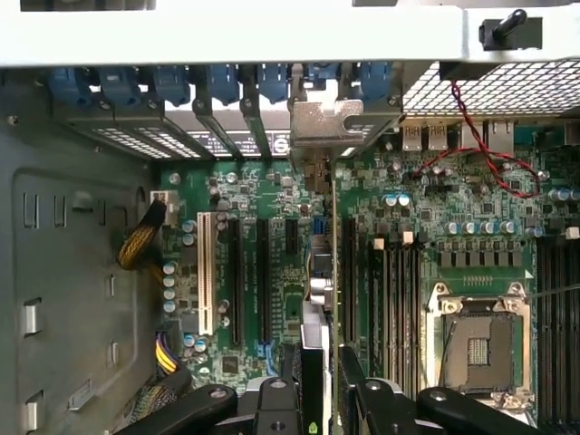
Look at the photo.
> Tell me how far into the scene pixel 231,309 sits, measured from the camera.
10.2 in
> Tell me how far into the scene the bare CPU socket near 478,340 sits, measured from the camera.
10.2 in
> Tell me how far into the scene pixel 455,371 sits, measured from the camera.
10.2 in
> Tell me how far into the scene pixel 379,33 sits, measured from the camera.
4.3 in
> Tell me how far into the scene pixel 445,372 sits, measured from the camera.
10.2 in
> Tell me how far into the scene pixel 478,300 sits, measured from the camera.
10.2 in
